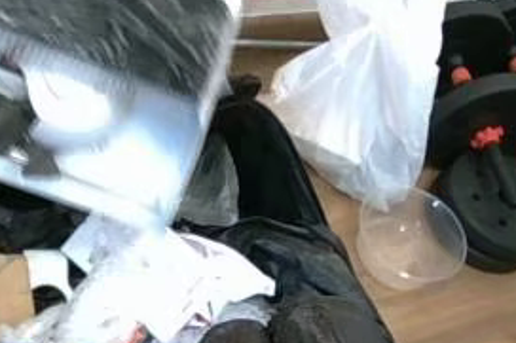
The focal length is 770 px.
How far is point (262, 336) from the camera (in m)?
0.086
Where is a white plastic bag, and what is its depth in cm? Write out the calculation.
Pixel: (380, 84)
Endpoints: (301, 54), (434, 91)
Apparent size = sqrt((434 - 301)^2 + (91 - 54)^2) = 138 px
Real size ≈ 20.1 cm
Depth = focal length * real size / apparent size = 770 * 20.1 / 138 = 112.2 cm
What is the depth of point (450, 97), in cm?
118.0
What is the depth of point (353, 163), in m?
1.164
